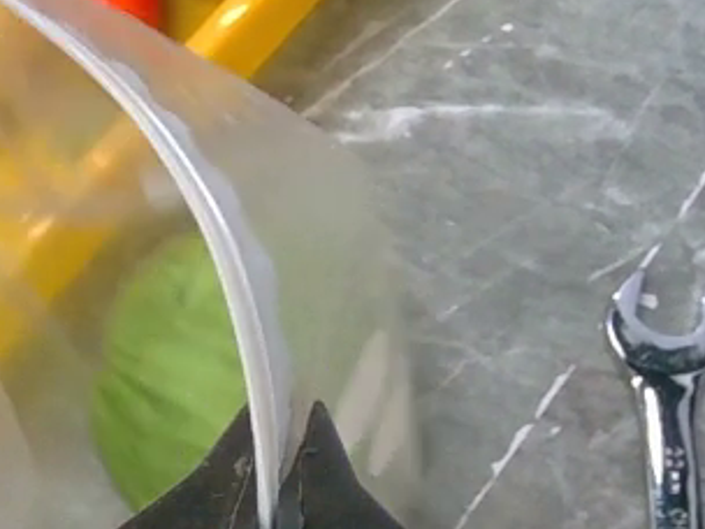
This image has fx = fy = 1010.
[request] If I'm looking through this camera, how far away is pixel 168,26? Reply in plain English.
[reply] About 42.9 centimetres.
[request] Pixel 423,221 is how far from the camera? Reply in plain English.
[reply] Around 39.8 centimetres.
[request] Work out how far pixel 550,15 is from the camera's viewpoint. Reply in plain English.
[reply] Roughly 42.2 centimetres from the viewpoint.
